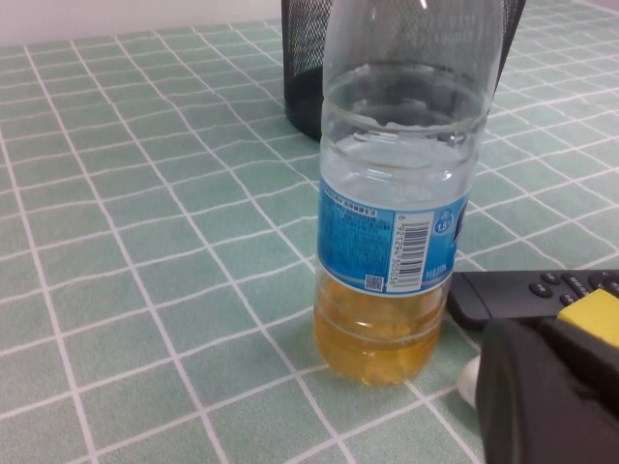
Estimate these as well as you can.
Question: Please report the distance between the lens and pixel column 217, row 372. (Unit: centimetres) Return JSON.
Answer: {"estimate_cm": 28.5}

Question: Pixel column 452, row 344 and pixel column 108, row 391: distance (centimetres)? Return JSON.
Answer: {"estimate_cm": 17.1}

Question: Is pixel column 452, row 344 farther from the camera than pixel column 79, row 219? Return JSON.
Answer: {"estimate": false}

